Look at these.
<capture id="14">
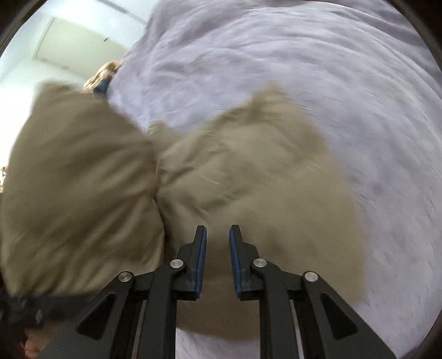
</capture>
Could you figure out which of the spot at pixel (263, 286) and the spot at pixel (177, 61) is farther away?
the spot at pixel (177, 61)
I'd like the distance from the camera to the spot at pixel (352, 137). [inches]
6.1 inches
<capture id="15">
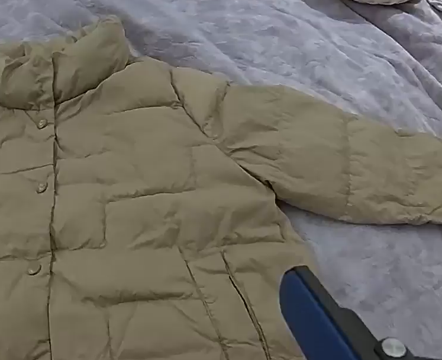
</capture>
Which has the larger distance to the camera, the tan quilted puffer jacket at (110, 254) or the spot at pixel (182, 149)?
the spot at pixel (182, 149)
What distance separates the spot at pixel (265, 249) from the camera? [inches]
13.2 inches
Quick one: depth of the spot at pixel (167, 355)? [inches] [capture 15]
10.6 inches
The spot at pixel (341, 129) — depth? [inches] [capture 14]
6.4 inches
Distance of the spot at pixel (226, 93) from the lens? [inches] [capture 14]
11.6 inches
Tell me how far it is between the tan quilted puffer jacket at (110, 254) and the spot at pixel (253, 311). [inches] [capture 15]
5.4 inches
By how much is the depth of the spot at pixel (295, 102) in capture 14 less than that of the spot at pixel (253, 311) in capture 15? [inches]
3.8 inches
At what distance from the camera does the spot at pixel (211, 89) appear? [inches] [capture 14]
12.6 inches
